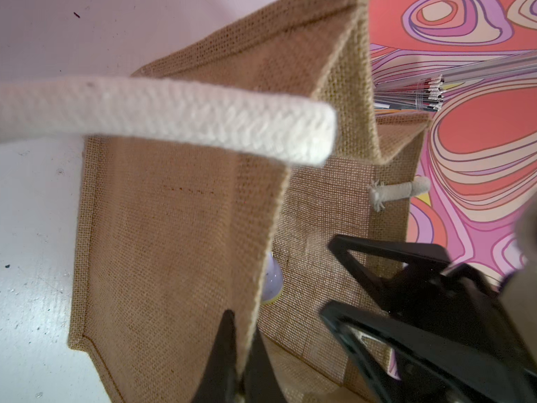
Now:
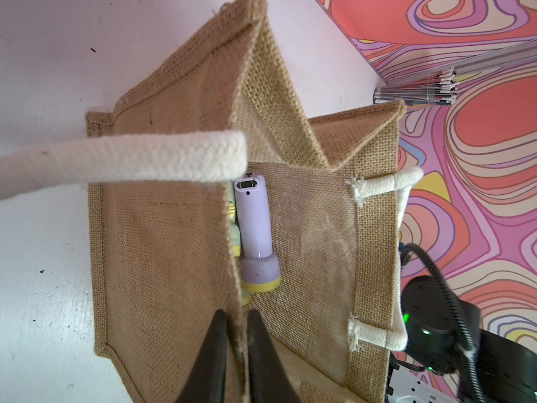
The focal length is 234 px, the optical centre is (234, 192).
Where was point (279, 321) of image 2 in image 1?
[274, 320]
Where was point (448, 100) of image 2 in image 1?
[435, 107]
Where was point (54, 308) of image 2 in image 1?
[21, 308]
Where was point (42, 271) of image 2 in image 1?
[7, 266]
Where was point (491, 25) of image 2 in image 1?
[479, 37]
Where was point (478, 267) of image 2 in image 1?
hidden
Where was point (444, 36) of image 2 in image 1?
[435, 43]
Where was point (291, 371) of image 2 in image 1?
[285, 377]
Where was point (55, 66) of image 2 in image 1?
[31, 29]
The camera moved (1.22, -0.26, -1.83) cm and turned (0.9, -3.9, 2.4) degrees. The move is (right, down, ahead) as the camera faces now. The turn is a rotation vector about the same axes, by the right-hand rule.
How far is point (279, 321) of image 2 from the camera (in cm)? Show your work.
In image 1: (274, 320)
Lens distortion: small, but non-square pixels can throw off triangulation
Depth by eye ≈ 27.1 cm
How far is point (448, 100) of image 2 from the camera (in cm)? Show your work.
In image 1: (435, 107)
Lens distortion: small, but non-square pixels can throw off triangulation
Depth by eye ≈ 59.9 cm
